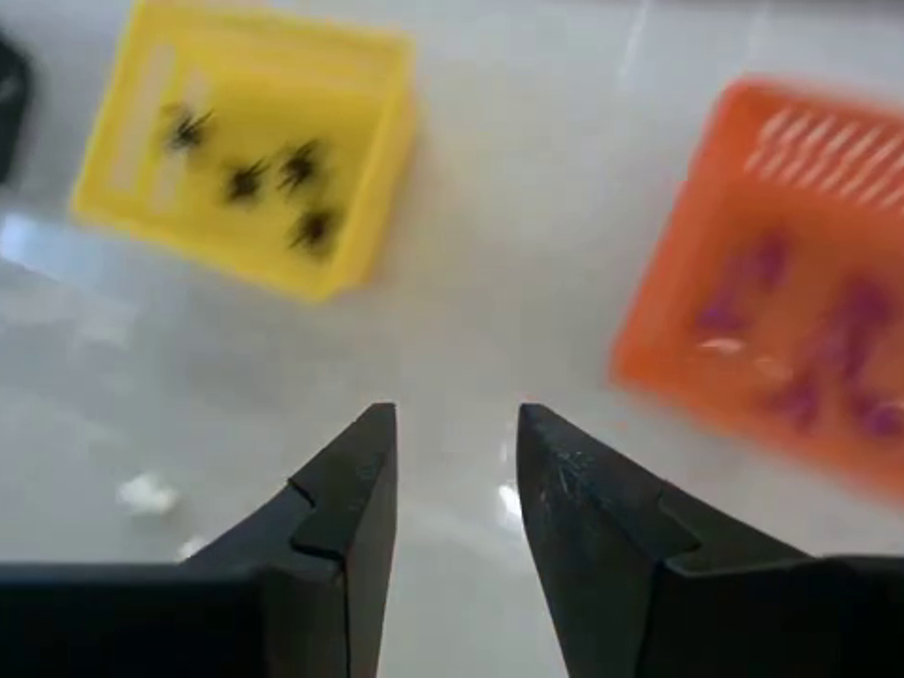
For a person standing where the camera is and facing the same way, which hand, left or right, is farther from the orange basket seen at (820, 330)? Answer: left
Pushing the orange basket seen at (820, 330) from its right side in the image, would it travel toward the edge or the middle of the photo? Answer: the middle
